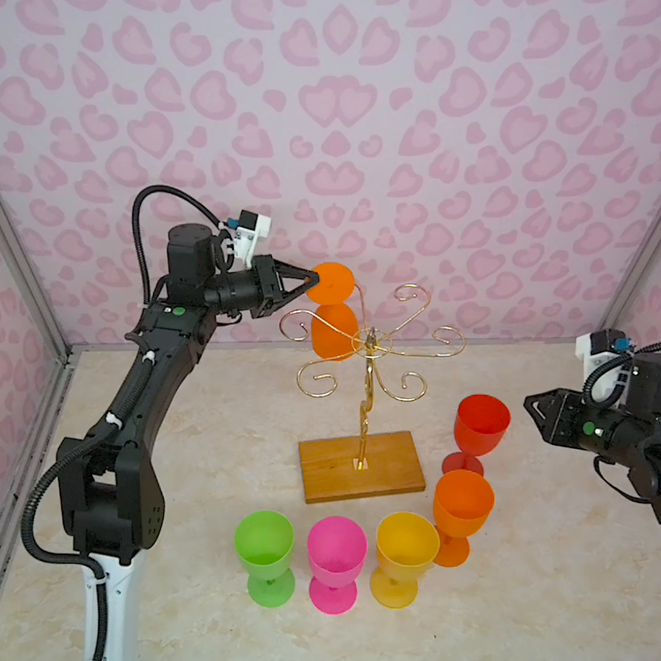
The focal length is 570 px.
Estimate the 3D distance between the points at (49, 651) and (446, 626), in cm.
59.3
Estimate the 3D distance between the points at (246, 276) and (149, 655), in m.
0.570
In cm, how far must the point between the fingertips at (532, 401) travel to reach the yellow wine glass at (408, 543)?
26.3
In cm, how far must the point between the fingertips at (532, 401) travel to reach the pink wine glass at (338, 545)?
33.9
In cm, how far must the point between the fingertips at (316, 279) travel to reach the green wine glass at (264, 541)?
39.4
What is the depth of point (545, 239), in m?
1.070
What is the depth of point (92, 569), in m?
0.595
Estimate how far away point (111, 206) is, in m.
1.010
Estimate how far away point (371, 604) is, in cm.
87.4
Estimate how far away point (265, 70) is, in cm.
85.2
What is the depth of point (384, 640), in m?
0.846
